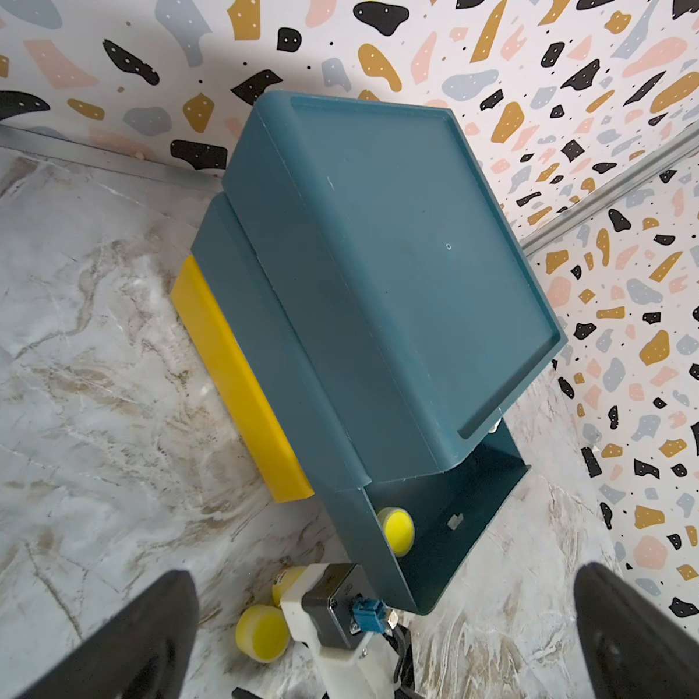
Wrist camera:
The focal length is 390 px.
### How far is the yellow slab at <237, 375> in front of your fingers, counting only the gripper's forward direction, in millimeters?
210 millimeters from the fingertips.

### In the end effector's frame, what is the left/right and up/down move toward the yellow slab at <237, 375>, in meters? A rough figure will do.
You'd move 0.12 meters left and 0.06 meters down.

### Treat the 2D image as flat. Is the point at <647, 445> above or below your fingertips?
In the 2D image, the point at <647, 445> is above the fingertips.

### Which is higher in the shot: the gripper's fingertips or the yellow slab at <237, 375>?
In the shot, the yellow slab at <237, 375> appears higher than the gripper's fingertips.

